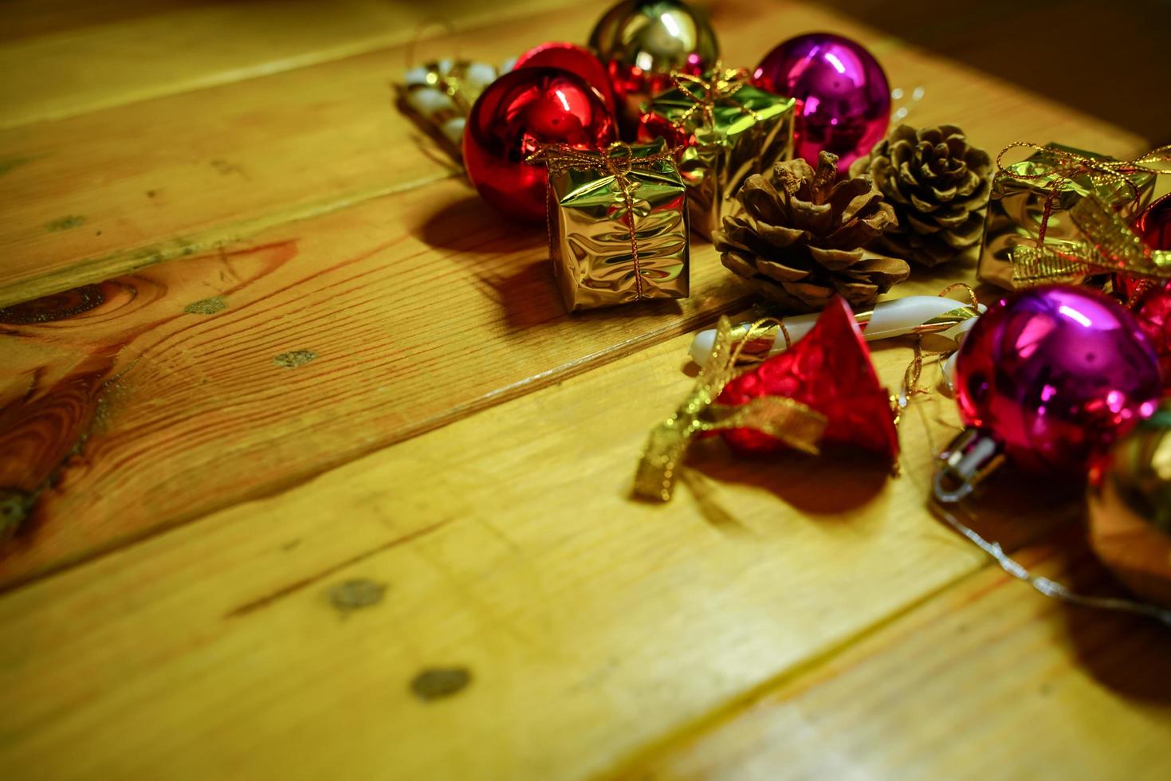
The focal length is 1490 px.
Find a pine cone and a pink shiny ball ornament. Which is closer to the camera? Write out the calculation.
Pine cone: at (811, 237), depth ≈ 32.8 cm
Pink shiny ball ornament: at (1056, 377), depth ≈ 28.2 cm
Compare the depths: 28.2 < 32.8
Closer to the camera: pink shiny ball ornament
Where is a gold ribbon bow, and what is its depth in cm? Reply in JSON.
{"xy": [721, 418], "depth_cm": 30.3}
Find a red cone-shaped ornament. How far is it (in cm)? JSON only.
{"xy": [821, 388], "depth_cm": 30.0}
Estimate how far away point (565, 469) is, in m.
0.305
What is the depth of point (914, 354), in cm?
33.4
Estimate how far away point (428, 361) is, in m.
0.336
